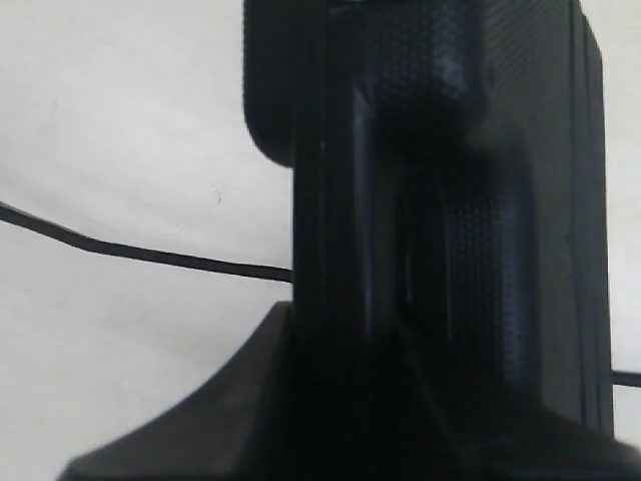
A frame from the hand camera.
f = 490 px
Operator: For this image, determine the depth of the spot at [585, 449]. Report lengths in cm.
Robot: Somewhere near 5.5 cm.
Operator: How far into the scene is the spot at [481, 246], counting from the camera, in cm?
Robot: 11.0 cm, roughly.
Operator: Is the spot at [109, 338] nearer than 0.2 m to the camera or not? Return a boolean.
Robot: False
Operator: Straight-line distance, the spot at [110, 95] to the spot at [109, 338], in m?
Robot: About 0.138 m, straight-line.
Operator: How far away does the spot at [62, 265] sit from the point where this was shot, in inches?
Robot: The camera is 11.2 in from the spot at [62, 265].
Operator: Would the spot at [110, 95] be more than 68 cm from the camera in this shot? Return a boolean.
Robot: False
